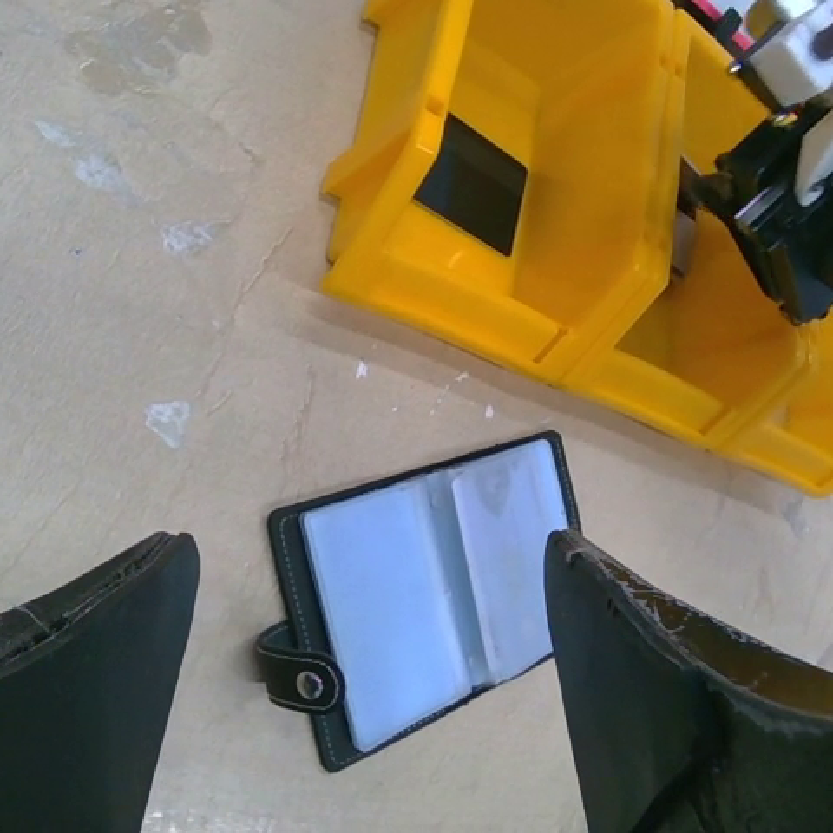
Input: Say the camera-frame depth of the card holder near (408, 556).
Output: It's roughly 0.310 metres from the lens.
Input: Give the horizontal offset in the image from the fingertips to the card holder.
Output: It comes to 0.009 metres right.
